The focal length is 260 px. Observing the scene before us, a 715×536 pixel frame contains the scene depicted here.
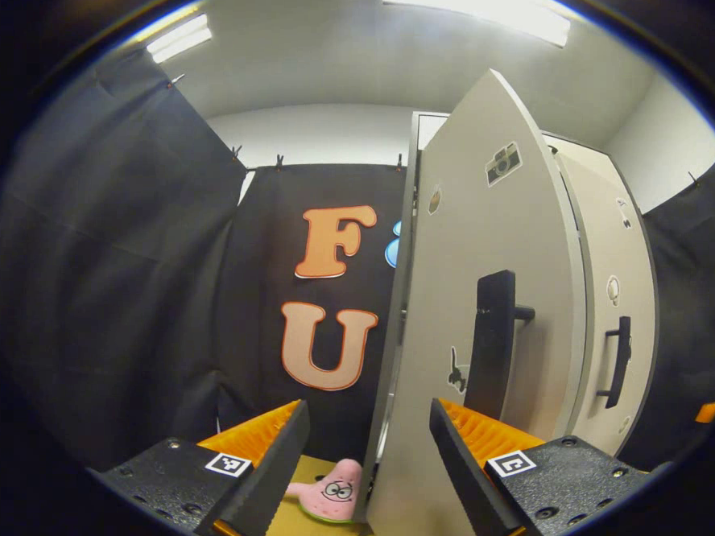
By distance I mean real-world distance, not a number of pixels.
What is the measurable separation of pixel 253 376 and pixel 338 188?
0.884 meters

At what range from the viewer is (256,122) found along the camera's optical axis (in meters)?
1.466

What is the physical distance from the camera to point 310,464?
2.524 feet

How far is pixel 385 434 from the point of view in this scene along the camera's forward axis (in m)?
0.317

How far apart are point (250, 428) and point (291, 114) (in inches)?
76.21

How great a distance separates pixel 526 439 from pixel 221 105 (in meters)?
2.582

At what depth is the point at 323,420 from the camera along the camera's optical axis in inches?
30.44

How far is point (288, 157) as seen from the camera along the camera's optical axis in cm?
127.8

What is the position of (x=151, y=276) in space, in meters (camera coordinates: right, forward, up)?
(-0.572, 0.545, -0.019)

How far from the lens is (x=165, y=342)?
582 millimetres

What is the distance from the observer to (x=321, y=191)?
0.992 m

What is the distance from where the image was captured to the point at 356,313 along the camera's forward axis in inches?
33.30

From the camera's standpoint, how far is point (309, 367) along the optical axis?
82.0 centimetres

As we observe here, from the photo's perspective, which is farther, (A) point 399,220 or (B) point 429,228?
(A) point 399,220

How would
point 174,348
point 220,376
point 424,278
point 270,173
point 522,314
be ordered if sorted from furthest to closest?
1. point 270,173
2. point 220,376
3. point 174,348
4. point 424,278
5. point 522,314

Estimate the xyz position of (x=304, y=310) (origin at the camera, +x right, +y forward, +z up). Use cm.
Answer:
(-18.4, 86.6, -16.5)

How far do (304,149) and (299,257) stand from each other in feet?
2.750

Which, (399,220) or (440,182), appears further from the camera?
(399,220)

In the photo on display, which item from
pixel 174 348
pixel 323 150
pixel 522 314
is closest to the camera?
pixel 522 314

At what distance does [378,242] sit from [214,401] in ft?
2.991

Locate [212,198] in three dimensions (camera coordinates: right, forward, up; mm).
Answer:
(-536, 814, 294)

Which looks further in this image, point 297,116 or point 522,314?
point 297,116

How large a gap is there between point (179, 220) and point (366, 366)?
81.3 centimetres
